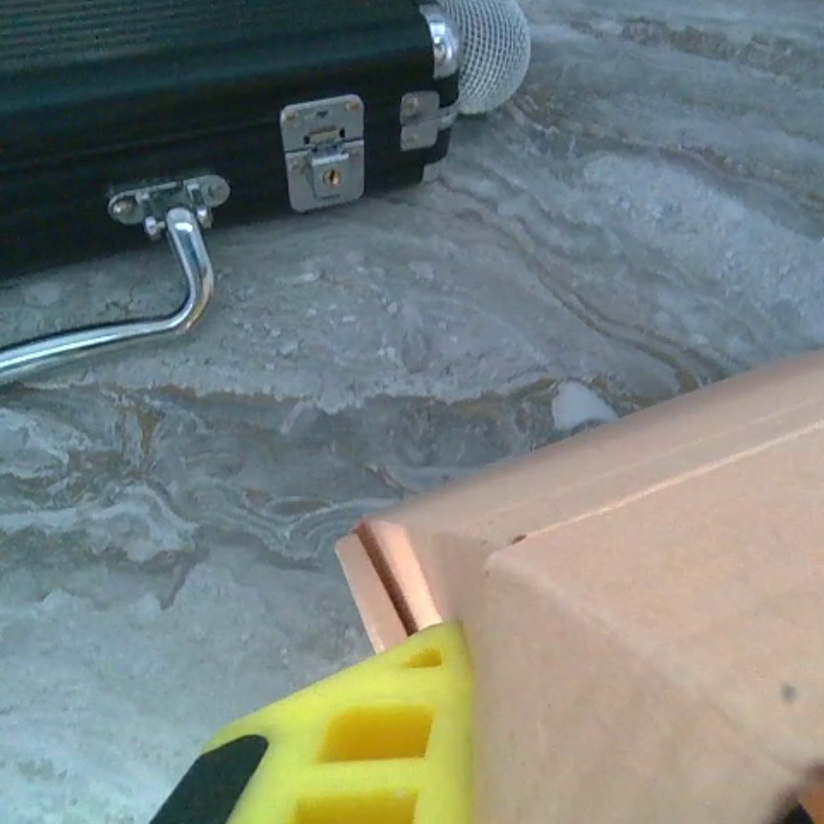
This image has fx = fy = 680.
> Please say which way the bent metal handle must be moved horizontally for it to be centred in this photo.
right
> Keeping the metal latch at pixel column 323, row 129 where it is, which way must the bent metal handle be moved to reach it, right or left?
right
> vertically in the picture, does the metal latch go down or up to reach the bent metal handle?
down
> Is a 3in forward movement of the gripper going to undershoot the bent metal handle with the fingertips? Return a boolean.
true
